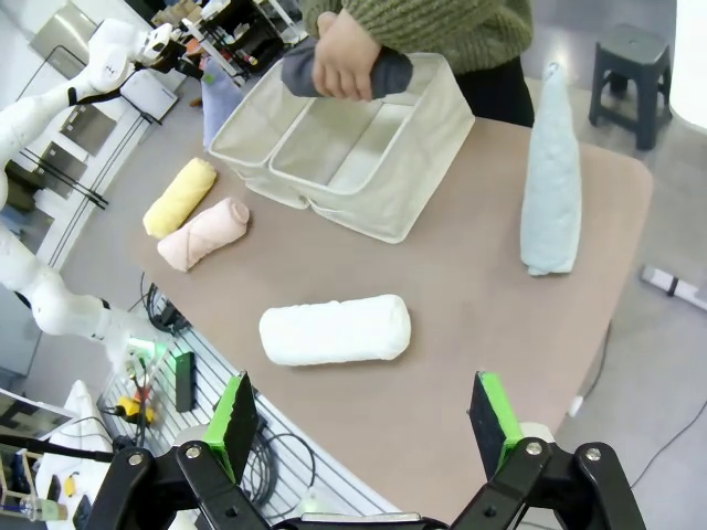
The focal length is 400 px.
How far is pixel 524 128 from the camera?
60.1 centimetres

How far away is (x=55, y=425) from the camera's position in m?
0.836

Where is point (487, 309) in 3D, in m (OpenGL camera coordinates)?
(0.173, -0.048, -0.517)

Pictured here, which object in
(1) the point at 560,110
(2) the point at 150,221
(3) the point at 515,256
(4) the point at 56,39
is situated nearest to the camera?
(1) the point at 560,110

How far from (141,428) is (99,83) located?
861 millimetres

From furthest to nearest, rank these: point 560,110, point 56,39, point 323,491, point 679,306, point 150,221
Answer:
point 56,39 → point 679,306 → point 150,221 → point 323,491 → point 560,110

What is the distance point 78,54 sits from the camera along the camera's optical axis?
2997 millimetres

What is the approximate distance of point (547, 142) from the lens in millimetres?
417

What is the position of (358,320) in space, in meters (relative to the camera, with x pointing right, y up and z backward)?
(0.000, -0.061, -0.515)

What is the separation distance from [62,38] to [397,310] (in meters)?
4.569

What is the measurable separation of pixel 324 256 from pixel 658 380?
1190 mm

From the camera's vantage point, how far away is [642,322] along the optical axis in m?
1.150

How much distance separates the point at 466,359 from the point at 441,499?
7.34 inches

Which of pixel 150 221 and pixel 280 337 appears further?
pixel 150 221

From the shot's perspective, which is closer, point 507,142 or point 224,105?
point 507,142

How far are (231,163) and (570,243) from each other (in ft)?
1.957

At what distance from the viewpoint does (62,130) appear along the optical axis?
3104 millimetres

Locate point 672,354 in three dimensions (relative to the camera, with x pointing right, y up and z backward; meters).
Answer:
(1.069, -0.278, -1.052)

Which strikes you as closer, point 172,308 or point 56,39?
point 172,308

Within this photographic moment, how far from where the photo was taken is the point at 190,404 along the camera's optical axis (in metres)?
0.887

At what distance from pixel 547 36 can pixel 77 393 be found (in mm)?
2749

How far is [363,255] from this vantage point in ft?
2.127

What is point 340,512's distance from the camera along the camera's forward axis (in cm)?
64.9
